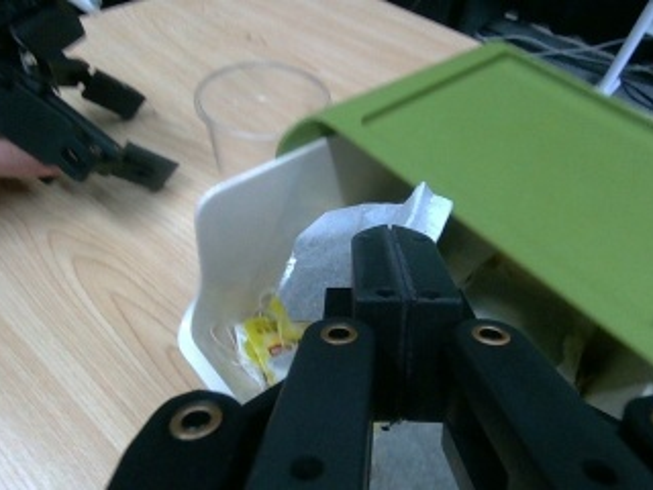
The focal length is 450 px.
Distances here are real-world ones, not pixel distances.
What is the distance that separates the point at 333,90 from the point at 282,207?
0.894ft

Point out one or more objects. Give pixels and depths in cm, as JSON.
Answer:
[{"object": "grey-white paper sachet", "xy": [329, 250], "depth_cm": 16.3}, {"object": "white rectangular plastic box", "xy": [249, 233], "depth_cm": 17.5}, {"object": "flat green rectangular lid", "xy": [568, 172], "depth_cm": 16.2}]

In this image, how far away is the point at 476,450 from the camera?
6.9cm

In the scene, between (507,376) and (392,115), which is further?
(392,115)

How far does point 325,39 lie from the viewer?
0.48 meters

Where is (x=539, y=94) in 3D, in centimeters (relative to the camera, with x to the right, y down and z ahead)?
(9.8, -6.9, 19.8)

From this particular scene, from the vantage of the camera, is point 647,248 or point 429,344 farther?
point 647,248

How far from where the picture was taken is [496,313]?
19.0cm

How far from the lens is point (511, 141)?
0.564 feet

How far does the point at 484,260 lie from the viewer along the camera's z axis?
21.1 centimetres

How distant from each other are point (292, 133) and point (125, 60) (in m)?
0.34

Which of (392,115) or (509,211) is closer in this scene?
(509,211)

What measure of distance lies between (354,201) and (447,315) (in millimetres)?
132

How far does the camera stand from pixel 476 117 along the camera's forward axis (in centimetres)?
18.1

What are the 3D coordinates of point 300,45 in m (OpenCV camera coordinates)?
(-0.026, -0.211, 0.469)

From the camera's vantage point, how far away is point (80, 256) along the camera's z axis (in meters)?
0.27

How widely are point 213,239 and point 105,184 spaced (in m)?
0.20

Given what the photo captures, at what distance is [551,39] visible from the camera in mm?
1873
